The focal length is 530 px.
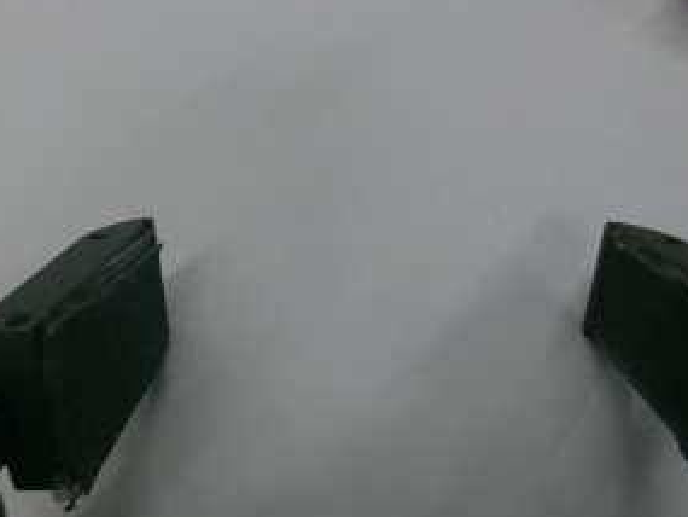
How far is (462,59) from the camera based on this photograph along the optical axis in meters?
0.131

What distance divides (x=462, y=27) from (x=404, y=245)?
65mm

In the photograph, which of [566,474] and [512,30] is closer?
[566,474]

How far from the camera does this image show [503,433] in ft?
0.306

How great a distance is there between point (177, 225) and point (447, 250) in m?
0.057

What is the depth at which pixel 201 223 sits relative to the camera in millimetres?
111

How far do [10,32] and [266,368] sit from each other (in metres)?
0.110

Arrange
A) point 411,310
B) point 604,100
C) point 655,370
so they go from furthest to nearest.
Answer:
point 604,100
point 411,310
point 655,370

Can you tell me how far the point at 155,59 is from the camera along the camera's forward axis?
0.423 ft

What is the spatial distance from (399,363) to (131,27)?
0.352 ft

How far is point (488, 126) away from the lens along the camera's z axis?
0.123m

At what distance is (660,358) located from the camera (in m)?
0.078

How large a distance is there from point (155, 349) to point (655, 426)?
9.0 cm

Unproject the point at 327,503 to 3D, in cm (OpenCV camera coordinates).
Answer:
(-0.3, 4.1, 8.7)

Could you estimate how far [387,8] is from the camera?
0.138m

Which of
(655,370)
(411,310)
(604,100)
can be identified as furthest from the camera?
(604,100)

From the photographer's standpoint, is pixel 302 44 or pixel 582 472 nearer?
pixel 582 472

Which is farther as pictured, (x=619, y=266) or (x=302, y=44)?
(x=302, y=44)

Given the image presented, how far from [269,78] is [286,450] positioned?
0.086m

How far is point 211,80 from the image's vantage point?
0.127 metres

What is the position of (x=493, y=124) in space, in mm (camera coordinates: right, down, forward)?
(35, -31, 123)

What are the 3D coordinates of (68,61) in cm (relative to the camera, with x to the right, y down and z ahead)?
(-6.8, -4.8, 12.8)

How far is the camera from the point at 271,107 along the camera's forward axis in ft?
0.407
